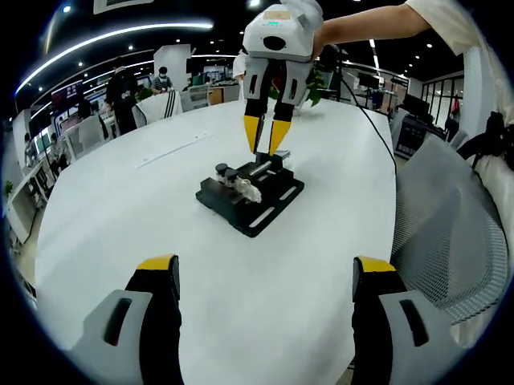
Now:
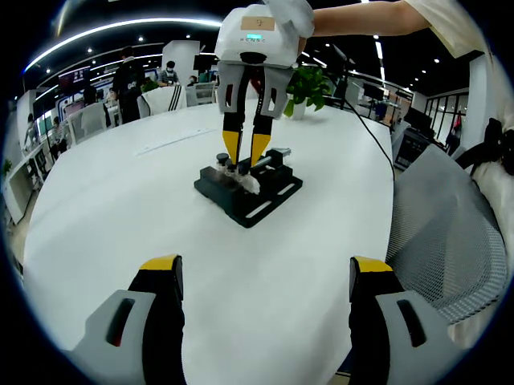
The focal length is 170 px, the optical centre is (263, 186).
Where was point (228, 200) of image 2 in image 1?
[231, 211]
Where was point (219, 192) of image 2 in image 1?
[221, 202]
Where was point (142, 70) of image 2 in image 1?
[135, 79]
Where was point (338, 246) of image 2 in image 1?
[343, 248]
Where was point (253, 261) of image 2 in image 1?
[260, 271]
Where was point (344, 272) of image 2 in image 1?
[347, 274]
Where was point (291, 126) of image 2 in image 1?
hidden
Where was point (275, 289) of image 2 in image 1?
[283, 297]
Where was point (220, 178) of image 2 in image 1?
[221, 189]
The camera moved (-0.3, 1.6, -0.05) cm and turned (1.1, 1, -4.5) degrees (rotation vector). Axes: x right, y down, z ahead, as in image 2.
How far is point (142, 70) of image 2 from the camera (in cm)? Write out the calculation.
In image 1: (135, 79)
Lens distortion: too large to triangulate
Depth ≈ 139.1 cm
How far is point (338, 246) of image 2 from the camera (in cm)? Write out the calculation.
In image 1: (343, 248)
Lens distortion: too large to triangulate
Depth ≈ 20.0 cm
